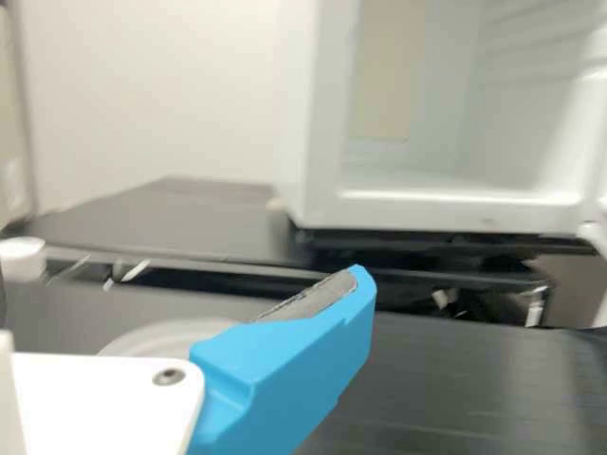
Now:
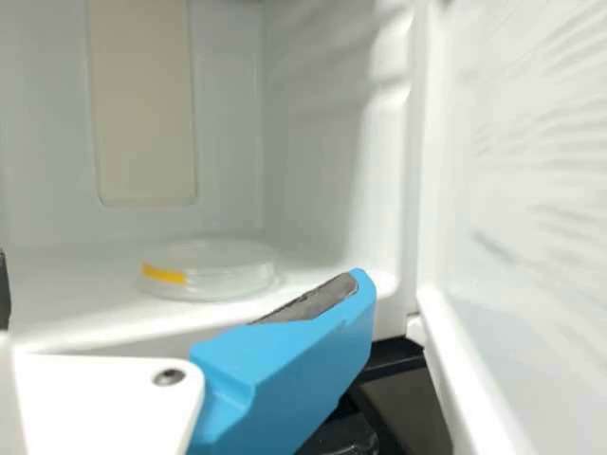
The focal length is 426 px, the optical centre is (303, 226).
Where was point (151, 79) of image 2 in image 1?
[391, 47]
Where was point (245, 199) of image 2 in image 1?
[442, 142]
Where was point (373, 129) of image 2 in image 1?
[578, 95]
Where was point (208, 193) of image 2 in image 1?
[416, 135]
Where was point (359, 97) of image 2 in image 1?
[571, 72]
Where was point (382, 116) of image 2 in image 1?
[588, 87]
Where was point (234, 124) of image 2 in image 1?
[445, 83]
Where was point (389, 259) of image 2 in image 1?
[576, 183]
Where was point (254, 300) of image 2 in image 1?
[479, 197]
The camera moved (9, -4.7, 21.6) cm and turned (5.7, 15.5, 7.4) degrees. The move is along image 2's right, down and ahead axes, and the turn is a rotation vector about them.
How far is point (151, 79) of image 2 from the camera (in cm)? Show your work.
Same point in image 1: (391, 47)
Lens distortion: small
Without the rotation = (391, 47) rotated by (-5.7, -15.5, -7.4) degrees = (254, 95)
Parallax in x = 254 − 151 = 103 px
Pixels from centre = 254 − 303 = -49 px
Depth = (focal length × move right − pixels from centre × move ahead) ÷ parallax = (426 × 9 − (-49) × 21.6) ÷ 103 = (3834 − (-1058.4)) ÷ 103 = 4892.4 ÷ 103 = 47.5 cm
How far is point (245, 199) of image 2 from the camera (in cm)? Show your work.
Same point in image 1: (442, 142)
Lens distortion: small
Without the rotation = (442, 142) rotated by (-5.7, -15.5, -7.4) degrees = (313, 179)
Parallax in x = 313 − 245 = 68 px
Pixels from centre = 313 − 303 = 10 px
Depth = (focal length × move right − pixels from centre × move ahead) ÷ parallax = (426 × 9 − 10 × 21.6) ÷ 68 = (3834 − 216) ÷ 68 = 3618 ÷ 68 = 53.2 cm
